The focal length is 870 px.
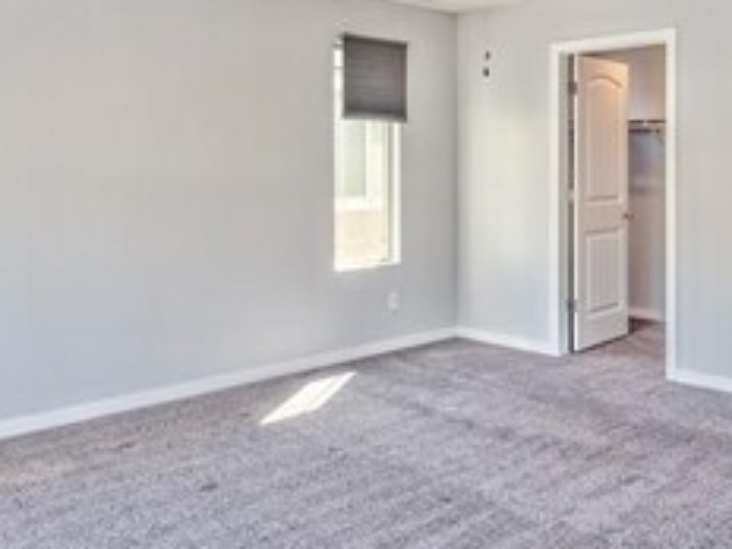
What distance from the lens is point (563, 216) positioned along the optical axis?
6.04 meters

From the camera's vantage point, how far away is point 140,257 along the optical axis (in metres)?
4.88

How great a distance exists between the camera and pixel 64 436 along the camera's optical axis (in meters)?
4.49

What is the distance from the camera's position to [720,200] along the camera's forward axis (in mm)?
5056

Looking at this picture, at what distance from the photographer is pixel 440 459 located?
4097 mm

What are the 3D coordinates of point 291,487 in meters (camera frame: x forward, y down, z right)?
(3.80, 0.86, -0.30)

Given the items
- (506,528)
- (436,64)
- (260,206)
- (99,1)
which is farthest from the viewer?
(436,64)

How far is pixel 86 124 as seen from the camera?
15.0 feet

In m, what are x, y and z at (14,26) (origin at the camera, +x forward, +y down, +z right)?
(4.24, -1.24, -1.73)

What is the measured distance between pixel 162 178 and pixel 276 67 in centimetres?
104

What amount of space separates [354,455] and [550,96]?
3.04 m

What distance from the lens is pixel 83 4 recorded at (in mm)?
4451

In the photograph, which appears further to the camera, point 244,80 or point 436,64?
point 436,64

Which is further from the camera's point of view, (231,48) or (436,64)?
(436,64)

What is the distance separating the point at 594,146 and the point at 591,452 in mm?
2796

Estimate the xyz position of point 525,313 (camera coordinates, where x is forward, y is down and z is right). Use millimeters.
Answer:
(6279, 249, 1154)

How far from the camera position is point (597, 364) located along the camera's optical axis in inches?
229

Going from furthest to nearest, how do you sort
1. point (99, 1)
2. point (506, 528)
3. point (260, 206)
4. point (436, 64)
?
point (436, 64)
point (260, 206)
point (99, 1)
point (506, 528)

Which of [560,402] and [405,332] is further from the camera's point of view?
[405,332]

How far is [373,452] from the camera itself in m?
4.19

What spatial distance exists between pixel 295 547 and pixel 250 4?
10.7 feet

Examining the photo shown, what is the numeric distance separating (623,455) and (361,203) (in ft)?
8.85

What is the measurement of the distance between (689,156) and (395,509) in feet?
9.69
